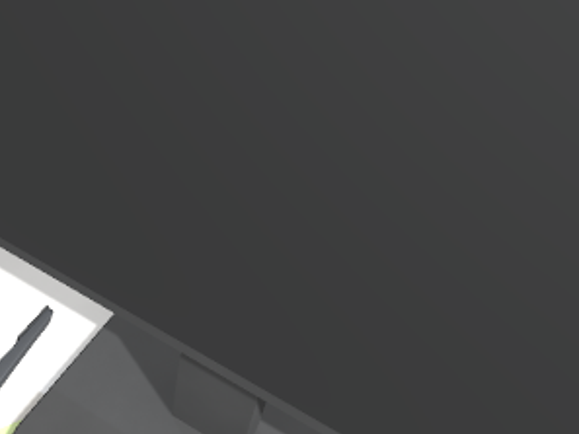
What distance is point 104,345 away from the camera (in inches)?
23.13

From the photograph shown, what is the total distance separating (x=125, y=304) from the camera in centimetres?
47.8

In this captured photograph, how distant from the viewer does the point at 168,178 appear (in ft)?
1.270

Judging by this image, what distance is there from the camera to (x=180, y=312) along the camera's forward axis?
456 millimetres

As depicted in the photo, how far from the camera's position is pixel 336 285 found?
1.244ft

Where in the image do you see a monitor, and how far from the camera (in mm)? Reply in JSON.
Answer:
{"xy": [363, 137], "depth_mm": 318}

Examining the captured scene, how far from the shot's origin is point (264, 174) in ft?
1.166

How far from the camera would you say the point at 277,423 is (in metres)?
0.574
